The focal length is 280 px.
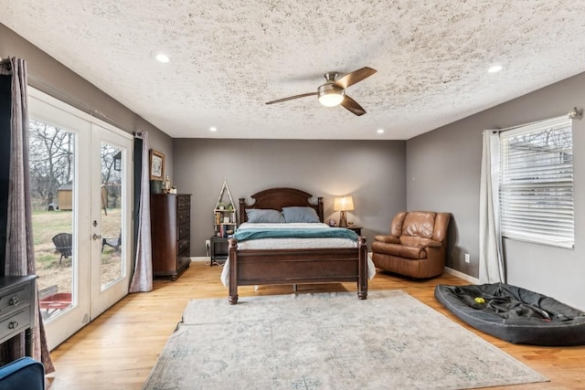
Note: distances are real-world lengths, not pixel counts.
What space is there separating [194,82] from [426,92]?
2581 millimetres

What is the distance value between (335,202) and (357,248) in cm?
208

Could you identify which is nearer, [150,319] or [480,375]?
[480,375]

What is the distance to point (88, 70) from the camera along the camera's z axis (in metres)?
2.60

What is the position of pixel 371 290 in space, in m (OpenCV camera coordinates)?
(1.07, 1.30, 3.80)

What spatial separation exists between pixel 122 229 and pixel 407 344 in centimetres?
348

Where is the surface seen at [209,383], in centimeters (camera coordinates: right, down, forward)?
(-56, 128, 191)

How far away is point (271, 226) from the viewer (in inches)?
185

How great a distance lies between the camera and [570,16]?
73.2 inches

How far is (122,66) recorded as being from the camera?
251cm

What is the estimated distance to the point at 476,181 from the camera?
407cm

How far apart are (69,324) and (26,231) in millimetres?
1232

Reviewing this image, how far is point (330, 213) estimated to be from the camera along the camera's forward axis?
5.80 metres

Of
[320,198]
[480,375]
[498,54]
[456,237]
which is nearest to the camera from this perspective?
[480,375]

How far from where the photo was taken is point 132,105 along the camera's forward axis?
3584 millimetres

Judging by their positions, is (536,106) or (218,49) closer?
(218,49)

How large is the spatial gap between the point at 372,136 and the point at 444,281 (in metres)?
2.92

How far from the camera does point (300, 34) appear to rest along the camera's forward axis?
2.04 metres

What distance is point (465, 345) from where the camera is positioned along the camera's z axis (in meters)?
2.37

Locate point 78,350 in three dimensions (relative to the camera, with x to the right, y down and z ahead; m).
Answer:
(-1.79, 1.30, 2.34)

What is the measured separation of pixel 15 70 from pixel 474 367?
3709 millimetres

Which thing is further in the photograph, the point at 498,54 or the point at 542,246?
the point at 542,246

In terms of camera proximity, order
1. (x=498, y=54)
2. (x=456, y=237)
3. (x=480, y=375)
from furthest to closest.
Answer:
(x=456, y=237), (x=498, y=54), (x=480, y=375)
